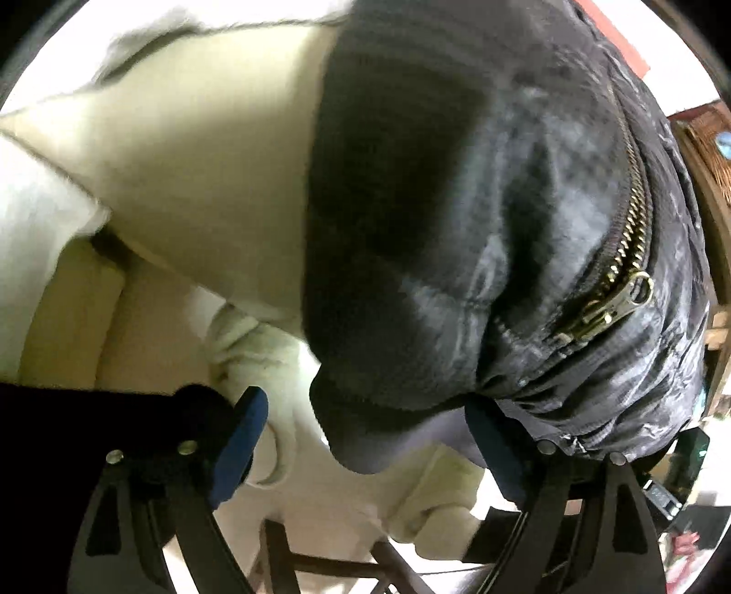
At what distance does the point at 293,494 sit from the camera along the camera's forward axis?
0.476m

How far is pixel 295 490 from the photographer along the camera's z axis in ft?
1.568

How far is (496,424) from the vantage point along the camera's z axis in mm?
81

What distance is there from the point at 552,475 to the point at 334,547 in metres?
0.690

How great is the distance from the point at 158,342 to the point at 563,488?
391 mm

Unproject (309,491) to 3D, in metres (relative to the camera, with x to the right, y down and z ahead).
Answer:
(-0.112, 0.366, 0.488)

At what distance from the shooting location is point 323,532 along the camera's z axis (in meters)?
0.490

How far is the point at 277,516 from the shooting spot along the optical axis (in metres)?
0.462

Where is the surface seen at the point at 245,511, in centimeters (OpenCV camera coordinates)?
(-25.1, 41.7, 44.6)

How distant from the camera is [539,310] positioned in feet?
0.162

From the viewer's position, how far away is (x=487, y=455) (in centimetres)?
8.1

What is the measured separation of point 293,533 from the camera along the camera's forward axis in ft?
1.533

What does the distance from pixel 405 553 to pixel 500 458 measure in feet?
2.119
